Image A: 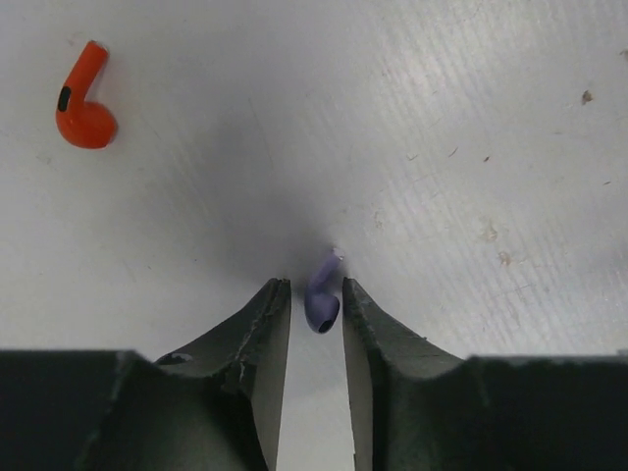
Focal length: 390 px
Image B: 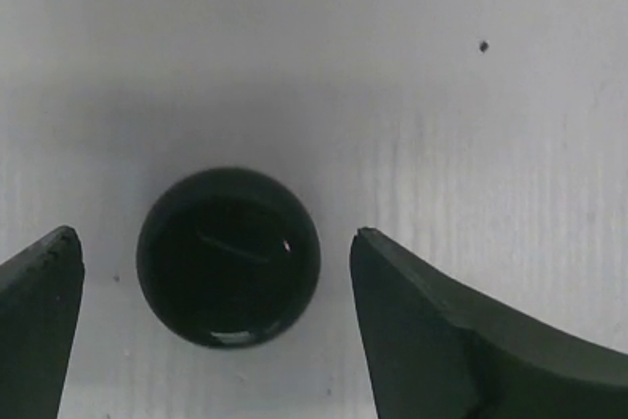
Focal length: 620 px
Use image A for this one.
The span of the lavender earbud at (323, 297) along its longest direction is 2.9 cm.
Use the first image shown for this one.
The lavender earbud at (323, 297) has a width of 1.2 cm.
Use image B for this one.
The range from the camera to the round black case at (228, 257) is 16.0 cm.
